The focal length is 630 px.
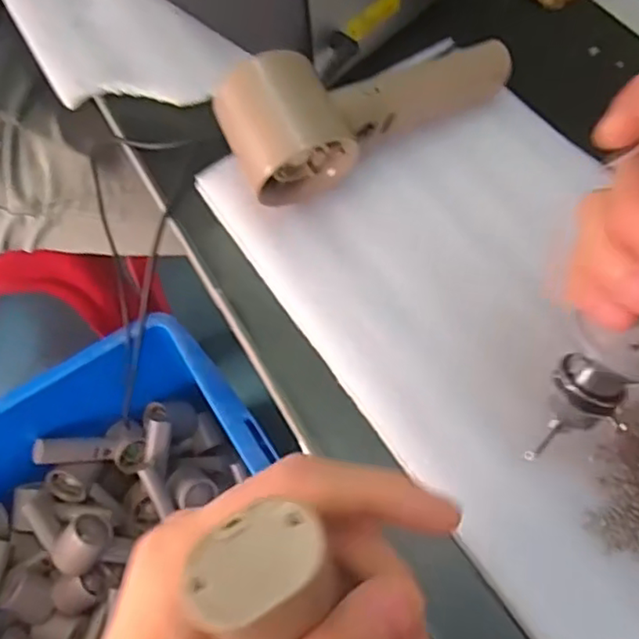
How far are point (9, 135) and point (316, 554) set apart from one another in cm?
60.5

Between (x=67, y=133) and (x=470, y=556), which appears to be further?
(x=67, y=133)

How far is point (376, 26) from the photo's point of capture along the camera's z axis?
1.231 ft

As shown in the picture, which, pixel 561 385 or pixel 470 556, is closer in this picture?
pixel 561 385

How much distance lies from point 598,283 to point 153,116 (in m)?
0.29

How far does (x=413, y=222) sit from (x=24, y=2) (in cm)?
31.7

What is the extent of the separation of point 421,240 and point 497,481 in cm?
12.5

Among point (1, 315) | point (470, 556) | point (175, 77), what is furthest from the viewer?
point (1, 315)

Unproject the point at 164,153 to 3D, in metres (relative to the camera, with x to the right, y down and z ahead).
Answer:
(-0.090, -0.096, 0.363)

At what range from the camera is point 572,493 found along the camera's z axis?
262 mm

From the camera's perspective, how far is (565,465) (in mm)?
267

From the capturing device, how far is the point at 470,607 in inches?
9.85

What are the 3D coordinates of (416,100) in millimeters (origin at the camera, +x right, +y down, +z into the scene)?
(53, -121, 345)

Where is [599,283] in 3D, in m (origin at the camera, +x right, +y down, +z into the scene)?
(0.087, -0.011, 0.194)

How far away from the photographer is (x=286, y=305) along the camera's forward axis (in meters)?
0.32

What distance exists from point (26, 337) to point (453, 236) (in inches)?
42.49

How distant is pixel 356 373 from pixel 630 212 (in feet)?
0.48

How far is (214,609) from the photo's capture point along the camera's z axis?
0.14 meters

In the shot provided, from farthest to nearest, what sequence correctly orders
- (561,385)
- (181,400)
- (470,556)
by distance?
1. (181,400)
2. (470,556)
3. (561,385)

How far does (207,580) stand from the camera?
14.0cm

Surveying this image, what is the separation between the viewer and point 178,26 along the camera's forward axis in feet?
1.35

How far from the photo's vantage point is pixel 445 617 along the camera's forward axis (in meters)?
0.25
